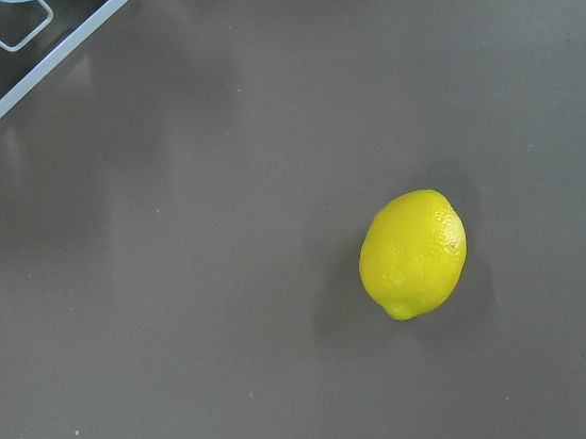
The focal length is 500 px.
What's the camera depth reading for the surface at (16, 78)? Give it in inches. Approx. 14.9 inches
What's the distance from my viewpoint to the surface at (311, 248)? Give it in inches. Approx. 14.5 inches
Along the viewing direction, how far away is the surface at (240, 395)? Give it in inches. Approx. 13.8 inches
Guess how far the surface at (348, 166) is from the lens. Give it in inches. Approx. 14.8 inches
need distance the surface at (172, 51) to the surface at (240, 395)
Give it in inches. Approx. 10.4 inches
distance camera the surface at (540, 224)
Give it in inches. Approx. 14.7 inches
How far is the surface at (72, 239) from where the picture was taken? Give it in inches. Approx. 14.4 inches
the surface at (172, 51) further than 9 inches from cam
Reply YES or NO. YES
